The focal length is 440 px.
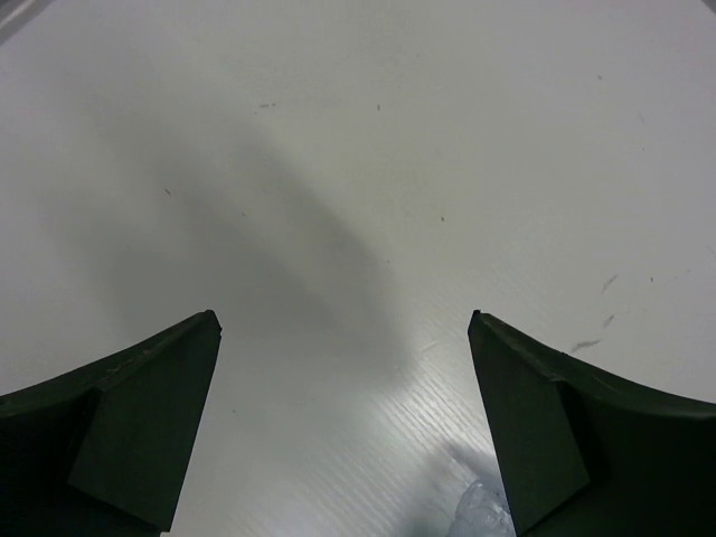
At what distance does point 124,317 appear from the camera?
0.231 meters

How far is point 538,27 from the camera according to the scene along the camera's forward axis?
0.866ft

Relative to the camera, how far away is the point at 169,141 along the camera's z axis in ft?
0.790

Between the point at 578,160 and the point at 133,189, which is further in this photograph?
the point at 578,160

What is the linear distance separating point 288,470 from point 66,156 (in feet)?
0.681

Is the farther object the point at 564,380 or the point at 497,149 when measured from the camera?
the point at 497,149

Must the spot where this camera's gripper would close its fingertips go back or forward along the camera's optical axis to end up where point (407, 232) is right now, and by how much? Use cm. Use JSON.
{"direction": "forward", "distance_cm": 9.8}

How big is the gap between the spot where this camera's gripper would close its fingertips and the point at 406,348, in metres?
0.100

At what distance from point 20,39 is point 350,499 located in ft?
1.011

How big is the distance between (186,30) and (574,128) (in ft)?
0.764

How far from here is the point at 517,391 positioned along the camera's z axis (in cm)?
10.7

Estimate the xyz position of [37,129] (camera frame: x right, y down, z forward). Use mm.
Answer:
(-177, -76, 236)

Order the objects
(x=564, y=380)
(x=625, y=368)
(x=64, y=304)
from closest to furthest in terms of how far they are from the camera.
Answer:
1. (x=564, y=380)
2. (x=64, y=304)
3. (x=625, y=368)

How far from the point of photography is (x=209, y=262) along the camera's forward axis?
0.237 m

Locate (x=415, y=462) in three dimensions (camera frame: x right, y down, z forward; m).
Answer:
(0.029, 0.105, 0.236)

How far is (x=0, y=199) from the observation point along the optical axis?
9.11 inches

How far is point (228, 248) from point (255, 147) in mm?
59

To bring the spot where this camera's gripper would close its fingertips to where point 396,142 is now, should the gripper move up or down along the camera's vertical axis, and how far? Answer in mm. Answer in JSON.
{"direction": "up", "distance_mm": 91}

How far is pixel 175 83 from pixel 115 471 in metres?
0.220

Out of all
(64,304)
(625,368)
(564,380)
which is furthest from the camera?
(625,368)

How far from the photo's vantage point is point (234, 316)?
235mm

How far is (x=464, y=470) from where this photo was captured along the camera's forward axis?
238mm

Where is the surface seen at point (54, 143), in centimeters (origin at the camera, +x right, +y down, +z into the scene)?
(-16.8, -6.8, 23.6)

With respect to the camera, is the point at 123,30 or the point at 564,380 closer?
the point at 564,380

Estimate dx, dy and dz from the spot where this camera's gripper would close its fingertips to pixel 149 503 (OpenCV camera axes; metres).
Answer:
(-0.043, 0.037, -0.047)

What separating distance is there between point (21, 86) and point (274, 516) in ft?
0.882

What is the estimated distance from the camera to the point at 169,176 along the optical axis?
0.785 feet
